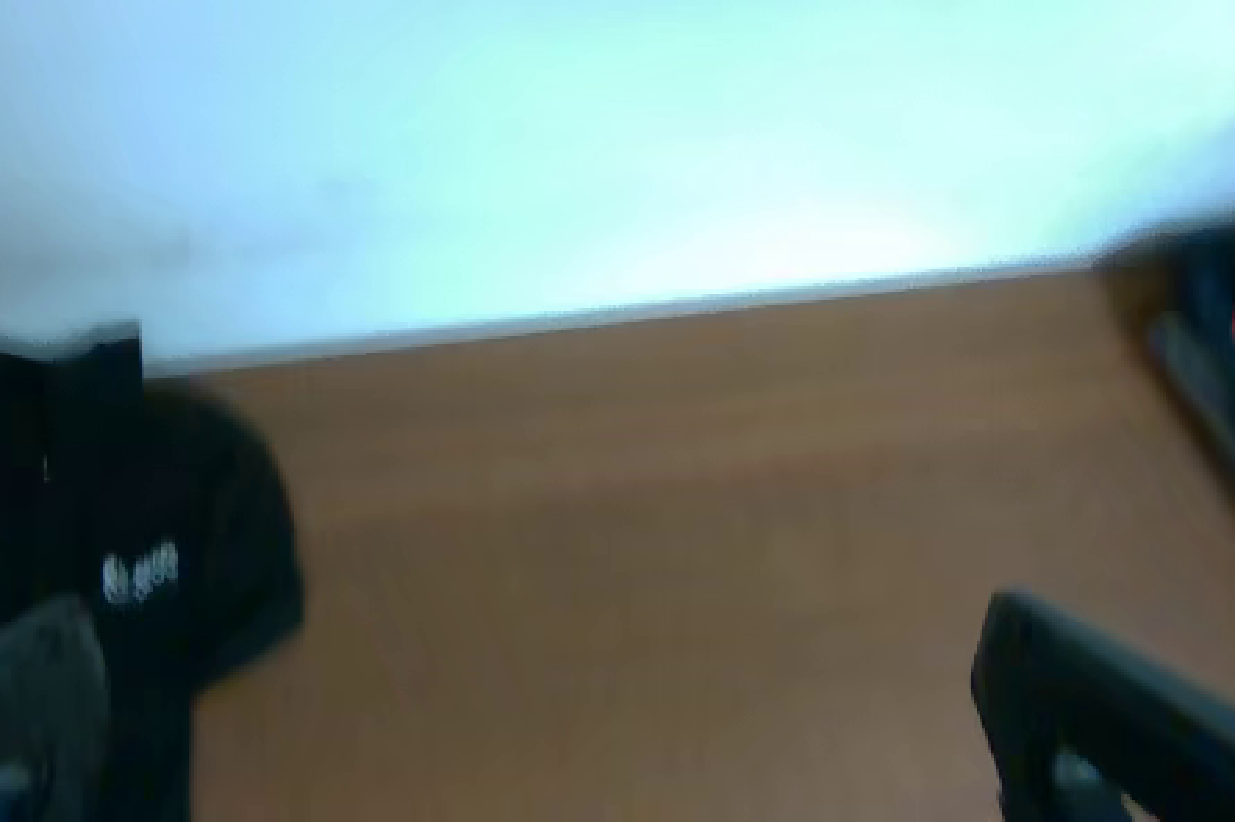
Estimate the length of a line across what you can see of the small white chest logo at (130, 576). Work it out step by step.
True size ≈ 4.7 cm
Endpoints: (103, 585), (176, 564)
Size in pixels = sqrt((176 - 103)^2 + (585 - 564)^2) = 76 px
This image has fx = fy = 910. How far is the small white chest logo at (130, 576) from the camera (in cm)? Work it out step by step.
Depth = focal length * true size / size in pixels = 910 * 4.7 / 76 = 56.3 cm
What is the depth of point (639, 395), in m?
0.680
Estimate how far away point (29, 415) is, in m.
0.621
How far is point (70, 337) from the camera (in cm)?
64.7
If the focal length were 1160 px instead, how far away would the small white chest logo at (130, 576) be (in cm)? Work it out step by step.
Depth = focal length * true size / size in pixels = 1160 * 4.7 / 76 = 71.7 cm
